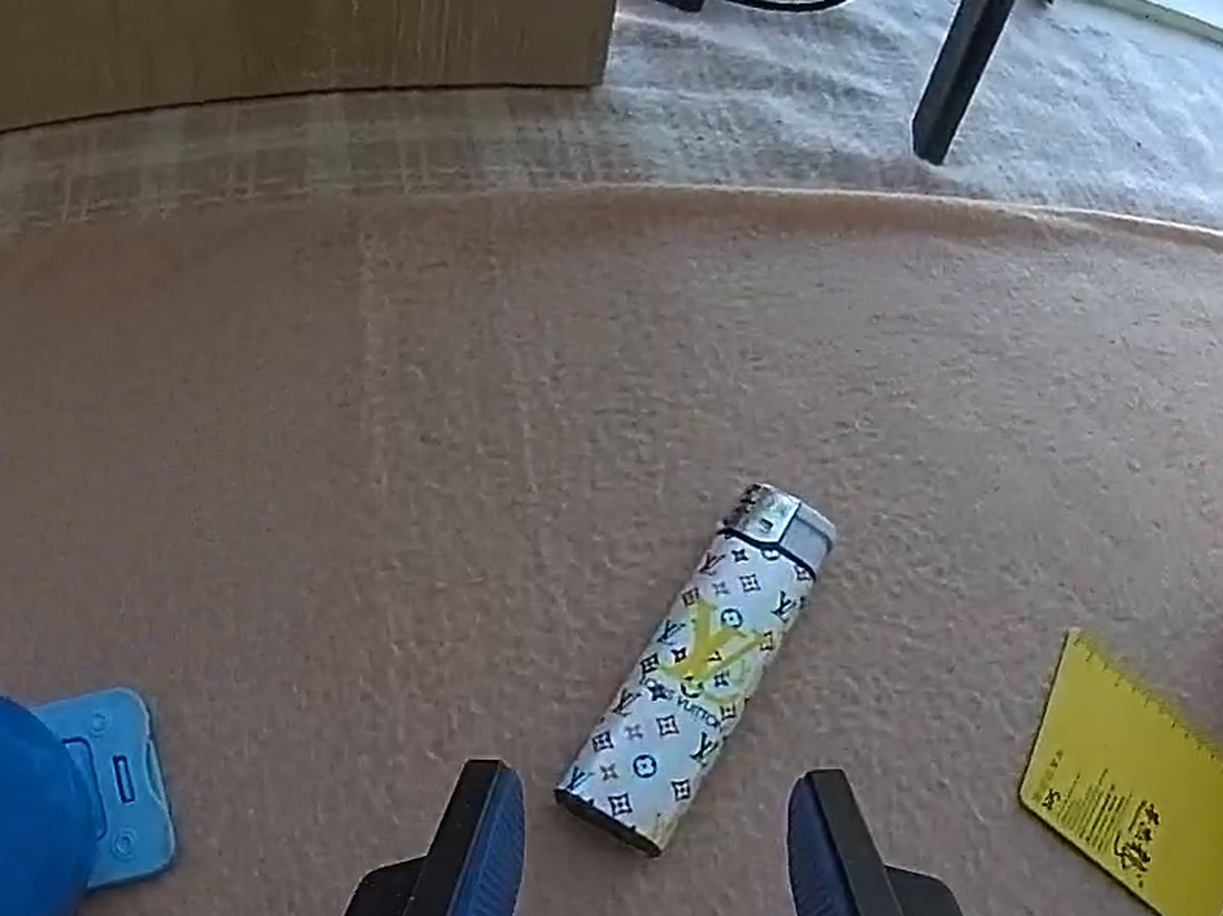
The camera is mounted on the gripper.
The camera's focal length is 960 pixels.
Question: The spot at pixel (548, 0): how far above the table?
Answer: 0.029 m

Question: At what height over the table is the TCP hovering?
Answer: 0.049 m

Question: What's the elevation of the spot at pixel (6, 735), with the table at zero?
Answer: 0.019 m

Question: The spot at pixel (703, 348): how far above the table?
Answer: 0.000 m

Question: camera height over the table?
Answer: 0.177 m

